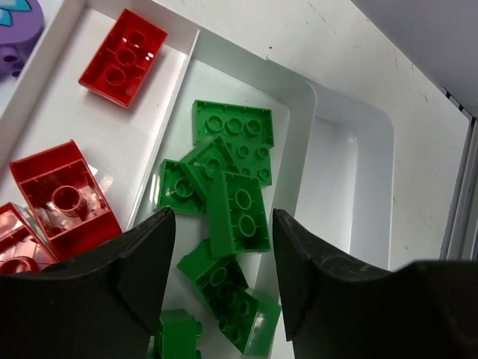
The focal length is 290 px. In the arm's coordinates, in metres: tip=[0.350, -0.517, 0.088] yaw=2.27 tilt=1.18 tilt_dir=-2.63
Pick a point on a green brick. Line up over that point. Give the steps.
Green brick: at (234, 205)
Going straight down, the gripper lands at: (187, 226)
Offset right in the image: about 0.016 m
Offset up in the image: about 0.009 m
Image right, in the arm's axes = (cos(yaw), sin(yaw)) = (cos(2.27), sin(2.27)) = (-0.644, 0.765)
Image up, in the arm's axes = (-sin(yaw), cos(yaw)) = (-0.765, -0.644)
Move = offset right * image right + offset up * image up = 0.016 * (-0.644, 0.765) + 0.009 * (-0.765, -0.644) = (-0.017, 0.006) m
New position = tip + move = (0.350, -0.517) + (-0.017, 0.006) = (0.333, -0.511) m
Distance to move = sqrt((-0.017)^2 + 0.006^2) = 0.018 m
Already lined up (within 0.02 m)? 0.018 < 0.02, so yes
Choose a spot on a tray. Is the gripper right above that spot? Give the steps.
Tray: at (332, 151)
Going straight down, the gripper lands at: (187, 226)
Offset right in the image: about 0.137 m
Offset up in the image: about 0.077 m
Image right, in the arm's axes = (cos(yaw), sin(yaw)) = (cos(2.27), sin(2.27)) = (-0.644, 0.765)
Image up, in the arm's axes = (-sin(yaw), cos(yaw)) = (-0.765, -0.644)
Move = offset right * image right + offset up * image up = 0.137 * (-0.644, 0.765) + 0.077 * (-0.765, -0.644) = (-0.147, 0.055) m
New position = tip + move = (0.350, -0.517) + (-0.147, 0.055) = (0.203, -0.462) m
Distance to move = sqrt((-0.147)^2 + 0.055^2) = 0.157 m
Lined up (within 0.02 m)? 0.157 >= 0.02, so no
